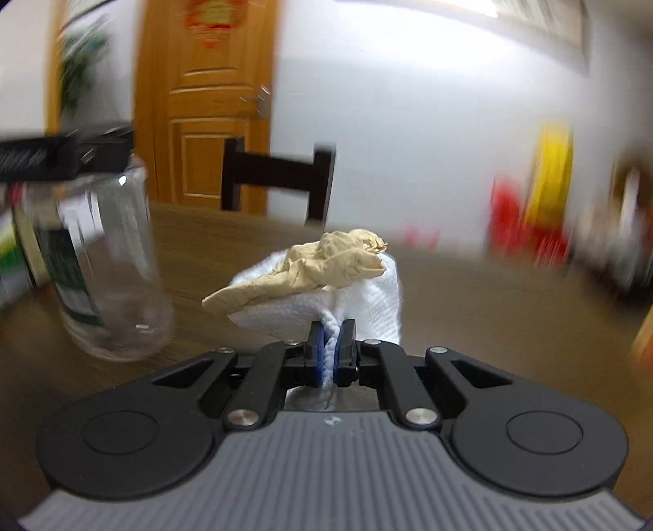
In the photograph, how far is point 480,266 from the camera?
16.26 inches

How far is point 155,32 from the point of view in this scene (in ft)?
4.286

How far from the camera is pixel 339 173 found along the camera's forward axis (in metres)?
1.763

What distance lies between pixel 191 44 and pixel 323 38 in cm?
79.9

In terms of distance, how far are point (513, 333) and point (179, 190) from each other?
6.723 feet

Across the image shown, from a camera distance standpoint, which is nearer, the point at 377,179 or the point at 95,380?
the point at 95,380

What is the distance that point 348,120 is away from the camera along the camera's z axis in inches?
63.12

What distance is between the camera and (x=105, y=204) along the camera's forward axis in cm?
13.9

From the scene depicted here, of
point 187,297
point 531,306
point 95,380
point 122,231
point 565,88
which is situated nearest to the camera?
point 122,231

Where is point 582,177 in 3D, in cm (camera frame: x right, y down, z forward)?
(164.7, -51.3, 145.4)

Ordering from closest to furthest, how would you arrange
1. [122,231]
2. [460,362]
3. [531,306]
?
[460,362]
[122,231]
[531,306]

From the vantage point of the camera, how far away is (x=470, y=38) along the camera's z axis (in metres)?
1.252

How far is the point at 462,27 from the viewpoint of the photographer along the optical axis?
4.031 feet

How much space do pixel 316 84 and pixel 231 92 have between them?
0.495m

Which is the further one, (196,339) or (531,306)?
(531,306)

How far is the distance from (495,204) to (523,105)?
64.1 centimetres

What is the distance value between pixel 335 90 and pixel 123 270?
1.665 meters

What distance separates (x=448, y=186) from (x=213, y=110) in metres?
1.467

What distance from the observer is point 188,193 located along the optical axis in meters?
1.837

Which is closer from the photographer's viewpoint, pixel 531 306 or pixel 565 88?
pixel 531 306

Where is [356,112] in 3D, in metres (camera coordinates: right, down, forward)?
(0.134, -0.805, 1.575)

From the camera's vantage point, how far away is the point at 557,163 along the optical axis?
1.263 meters

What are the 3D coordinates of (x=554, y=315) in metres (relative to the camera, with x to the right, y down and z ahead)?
(0.290, 0.079, 0.316)
